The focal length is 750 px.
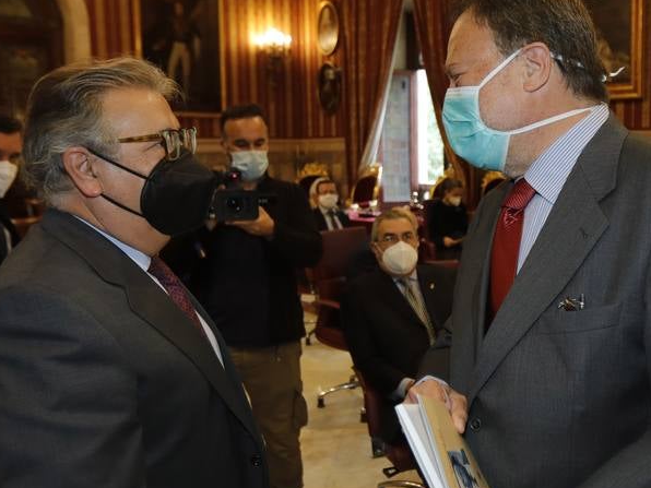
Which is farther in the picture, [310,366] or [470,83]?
[310,366]

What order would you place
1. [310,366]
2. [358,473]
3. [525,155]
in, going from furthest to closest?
[310,366], [358,473], [525,155]

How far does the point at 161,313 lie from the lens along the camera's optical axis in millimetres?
1202

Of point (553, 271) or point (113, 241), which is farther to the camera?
point (113, 241)

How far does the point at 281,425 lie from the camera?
3155mm

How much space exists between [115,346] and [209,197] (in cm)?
38

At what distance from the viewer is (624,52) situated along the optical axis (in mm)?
7158

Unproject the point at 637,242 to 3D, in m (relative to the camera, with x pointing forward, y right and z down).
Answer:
(1.05, 0.45, 0.00)

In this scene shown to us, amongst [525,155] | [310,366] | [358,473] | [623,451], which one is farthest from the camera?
[310,366]

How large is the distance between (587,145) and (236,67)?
9.97 meters

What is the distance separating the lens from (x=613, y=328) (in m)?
1.06

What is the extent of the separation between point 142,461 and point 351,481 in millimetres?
2914

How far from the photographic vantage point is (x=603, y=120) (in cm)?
126

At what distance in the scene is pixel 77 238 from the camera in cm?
124

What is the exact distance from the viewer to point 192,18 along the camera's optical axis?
1021 cm

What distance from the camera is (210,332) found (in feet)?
4.76

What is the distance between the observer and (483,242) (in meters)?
1.44

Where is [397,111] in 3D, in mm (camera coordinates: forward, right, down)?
(10493, 1010, -1818)

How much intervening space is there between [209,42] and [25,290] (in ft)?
32.0

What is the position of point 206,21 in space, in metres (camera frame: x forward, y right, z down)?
(10.36, -1.55, -2.95)

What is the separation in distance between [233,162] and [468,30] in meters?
1.70

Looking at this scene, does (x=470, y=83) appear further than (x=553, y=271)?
Yes

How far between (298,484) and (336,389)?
1899 mm
